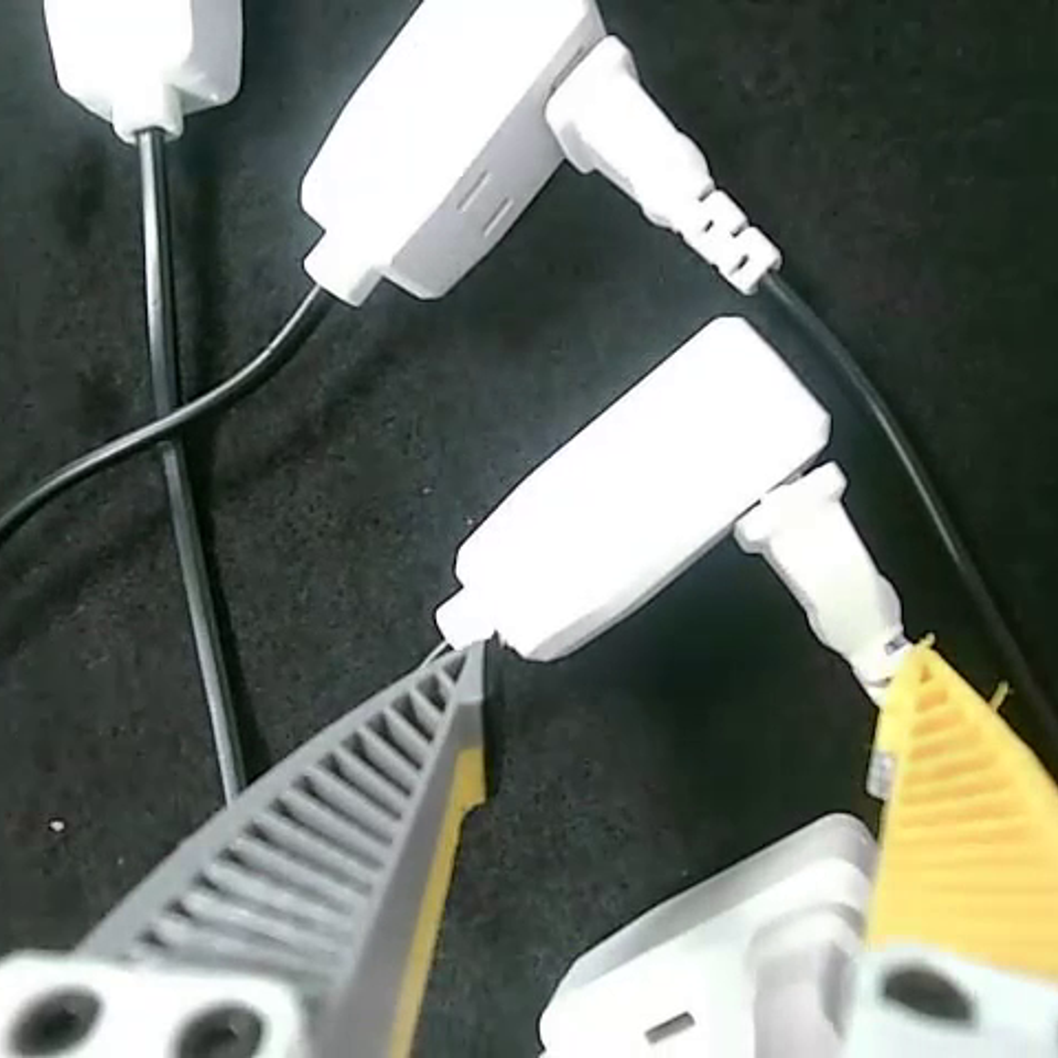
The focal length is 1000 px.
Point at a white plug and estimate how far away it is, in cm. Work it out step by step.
Pixel: (137, 42)
Endpoints: (56, 71), (239, 71)
Apparent span = 239 - 56 = 183 px
Physical span ≈ 3.0 cm
Distance from the camera = focal length × physical span / apparent span = 1000 × 3.0 / 183 = 16.4 cm
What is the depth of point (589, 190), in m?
0.157
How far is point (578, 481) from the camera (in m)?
0.126
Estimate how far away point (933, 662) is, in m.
0.121
